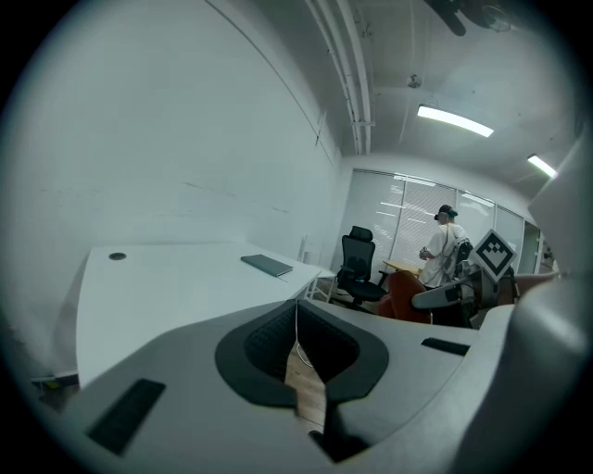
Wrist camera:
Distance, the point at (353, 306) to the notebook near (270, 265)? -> approximately 1.81m
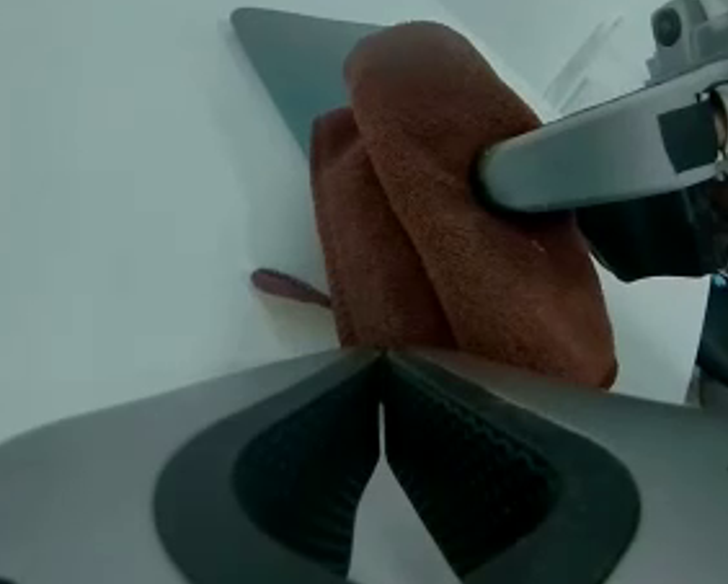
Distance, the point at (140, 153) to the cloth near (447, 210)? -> approximately 0.14m
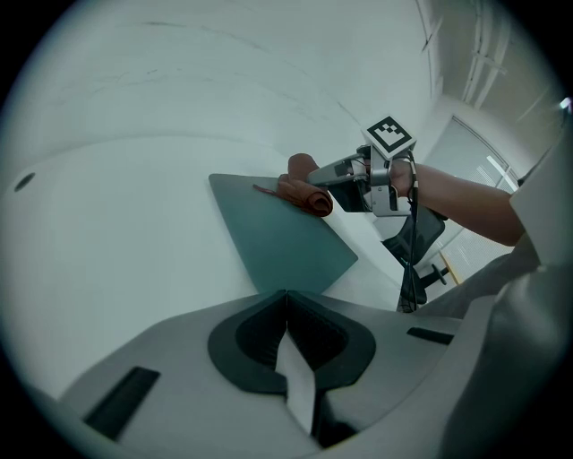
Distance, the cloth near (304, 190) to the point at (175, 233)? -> approximately 0.21m
